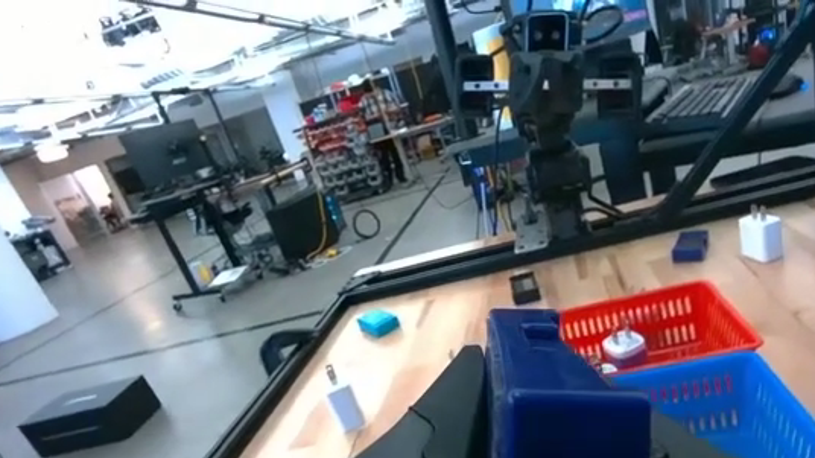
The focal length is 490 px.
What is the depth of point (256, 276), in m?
4.135
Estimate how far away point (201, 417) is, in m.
2.338
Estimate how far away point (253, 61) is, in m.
4.598
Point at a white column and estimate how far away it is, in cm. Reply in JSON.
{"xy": [280, 96], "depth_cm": 471.3}
